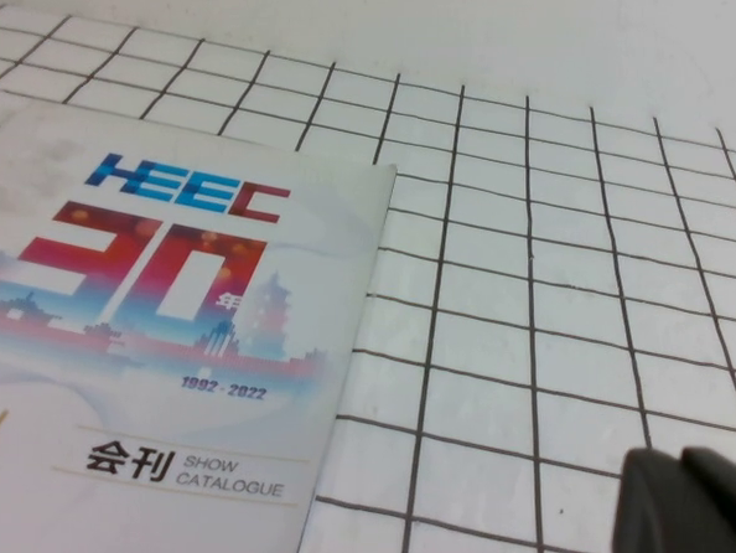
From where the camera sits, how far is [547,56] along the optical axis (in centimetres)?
54.9

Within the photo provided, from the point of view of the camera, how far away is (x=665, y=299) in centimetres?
40.3

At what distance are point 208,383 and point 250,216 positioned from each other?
116 millimetres

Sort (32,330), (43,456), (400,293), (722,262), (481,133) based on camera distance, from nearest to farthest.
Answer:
(43,456) → (32,330) → (400,293) → (722,262) → (481,133)

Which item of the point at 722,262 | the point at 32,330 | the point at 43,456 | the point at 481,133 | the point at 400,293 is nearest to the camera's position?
the point at 43,456

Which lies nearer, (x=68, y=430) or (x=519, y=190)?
(x=68, y=430)

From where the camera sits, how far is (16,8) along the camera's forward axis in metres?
0.55

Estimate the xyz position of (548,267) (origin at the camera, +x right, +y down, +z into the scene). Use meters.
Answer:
(0.098, -0.005, 0.410)

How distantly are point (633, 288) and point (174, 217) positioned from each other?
0.24 meters

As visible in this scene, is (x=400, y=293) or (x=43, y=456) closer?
(x=43, y=456)

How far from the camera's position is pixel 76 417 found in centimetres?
27.0

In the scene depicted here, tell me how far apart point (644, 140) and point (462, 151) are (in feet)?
0.48

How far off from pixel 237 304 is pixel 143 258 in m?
0.05

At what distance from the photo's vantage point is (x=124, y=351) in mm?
298

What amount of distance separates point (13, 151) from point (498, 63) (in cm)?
33.4

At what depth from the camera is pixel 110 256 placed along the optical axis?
0.34 meters

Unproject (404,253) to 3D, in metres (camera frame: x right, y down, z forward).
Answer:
(0.019, -0.012, 0.399)

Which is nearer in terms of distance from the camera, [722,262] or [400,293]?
[400,293]

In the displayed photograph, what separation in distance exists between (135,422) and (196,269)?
0.09 metres

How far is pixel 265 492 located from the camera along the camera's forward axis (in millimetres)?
256

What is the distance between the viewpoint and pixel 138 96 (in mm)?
485

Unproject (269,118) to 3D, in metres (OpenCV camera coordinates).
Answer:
(-0.063, -0.101, 0.489)

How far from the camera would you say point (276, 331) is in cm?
32.0
